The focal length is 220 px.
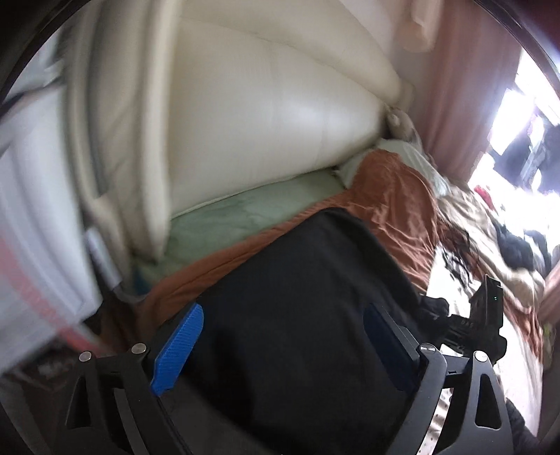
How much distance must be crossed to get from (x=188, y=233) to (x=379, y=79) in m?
1.102

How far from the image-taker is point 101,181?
0.642 feet

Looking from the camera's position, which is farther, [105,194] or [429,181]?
[429,181]

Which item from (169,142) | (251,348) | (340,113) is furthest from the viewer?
(340,113)

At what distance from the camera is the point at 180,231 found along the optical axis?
0.403m

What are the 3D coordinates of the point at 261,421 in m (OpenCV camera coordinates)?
(-0.015, 0.140, 0.125)

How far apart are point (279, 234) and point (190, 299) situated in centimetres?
24.8

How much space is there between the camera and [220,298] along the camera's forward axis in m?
0.188

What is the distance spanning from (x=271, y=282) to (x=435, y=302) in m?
0.293

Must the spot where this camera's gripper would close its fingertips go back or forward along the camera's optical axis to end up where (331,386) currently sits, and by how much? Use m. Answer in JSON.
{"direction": "forward", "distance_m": 0.030}

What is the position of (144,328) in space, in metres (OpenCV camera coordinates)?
(-0.218, 0.136, 0.274)

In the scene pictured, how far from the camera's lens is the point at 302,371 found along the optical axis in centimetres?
16.3

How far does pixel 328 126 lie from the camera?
58.3 cm

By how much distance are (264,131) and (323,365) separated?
1.372 ft

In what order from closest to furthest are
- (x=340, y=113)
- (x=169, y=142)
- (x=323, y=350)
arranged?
(x=323, y=350), (x=169, y=142), (x=340, y=113)

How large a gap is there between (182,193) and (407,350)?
15.24 inches

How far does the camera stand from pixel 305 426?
12.7 cm

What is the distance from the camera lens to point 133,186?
0.224 m

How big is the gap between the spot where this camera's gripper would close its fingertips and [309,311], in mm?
92

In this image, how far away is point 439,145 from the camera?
1.197 metres

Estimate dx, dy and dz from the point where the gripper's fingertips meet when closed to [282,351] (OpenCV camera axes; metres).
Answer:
(0.002, 0.058, 0.038)

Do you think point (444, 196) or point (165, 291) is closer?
point (165, 291)

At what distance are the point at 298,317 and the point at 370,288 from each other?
0.142m

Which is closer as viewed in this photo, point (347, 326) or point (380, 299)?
point (347, 326)

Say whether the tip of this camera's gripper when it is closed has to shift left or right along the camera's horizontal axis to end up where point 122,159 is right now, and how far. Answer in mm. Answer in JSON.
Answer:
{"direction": "left", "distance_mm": 190}

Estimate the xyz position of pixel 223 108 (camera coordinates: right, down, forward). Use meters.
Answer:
(-0.097, -0.228, 0.303)

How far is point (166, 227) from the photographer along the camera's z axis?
1.039ft
